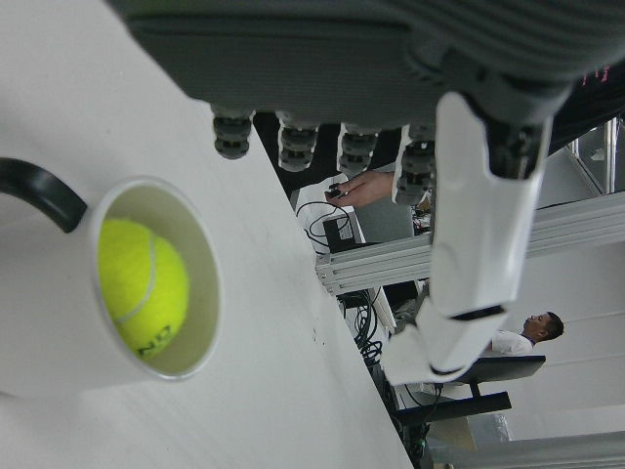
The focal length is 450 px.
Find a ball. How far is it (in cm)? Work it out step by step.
Location: (142, 288)
Edges: (137, 223), (153, 357)
Span in pixels = √((153 − 137)² + (357 − 223)²) = 135 px
Actual span ≈ 6.3 cm
Distance = focal length × actual span / span in pixels = 450 × 6.3 / 135 = 21.0 cm
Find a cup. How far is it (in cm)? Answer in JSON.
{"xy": [58, 331], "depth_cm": 16.7}
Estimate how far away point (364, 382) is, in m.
0.834
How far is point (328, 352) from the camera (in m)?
0.673
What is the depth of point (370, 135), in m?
0.194
